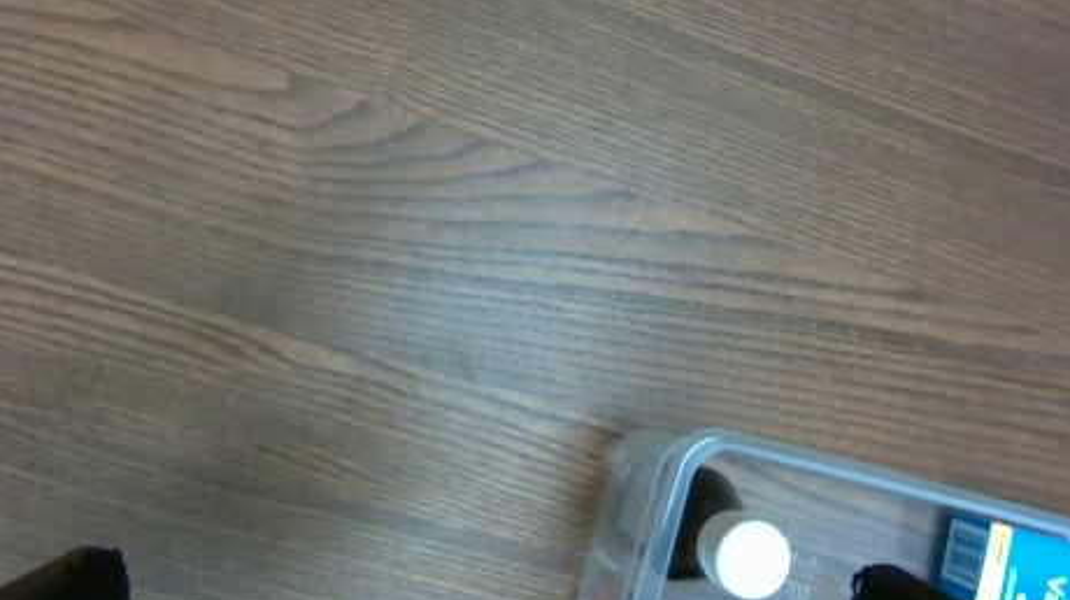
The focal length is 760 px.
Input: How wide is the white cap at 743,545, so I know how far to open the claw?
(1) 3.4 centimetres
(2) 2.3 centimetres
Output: 1
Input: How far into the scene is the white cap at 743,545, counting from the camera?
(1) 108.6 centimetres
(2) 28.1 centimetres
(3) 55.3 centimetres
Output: 2
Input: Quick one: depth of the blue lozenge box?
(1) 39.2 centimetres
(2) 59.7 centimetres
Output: 1
